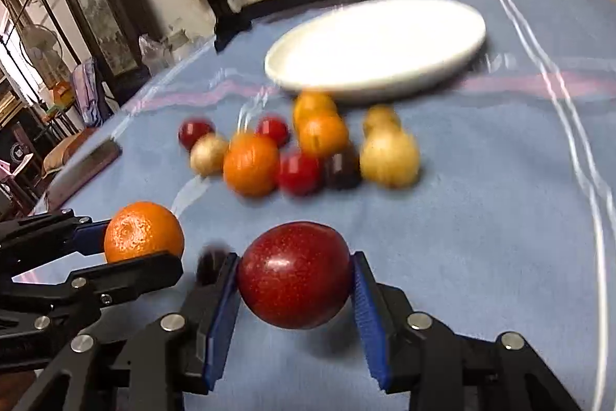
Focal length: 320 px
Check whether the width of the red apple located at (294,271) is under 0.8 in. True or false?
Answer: False
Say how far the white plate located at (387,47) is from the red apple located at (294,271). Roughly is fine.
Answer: About 0.33 m
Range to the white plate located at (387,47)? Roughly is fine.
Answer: About 0.35 m
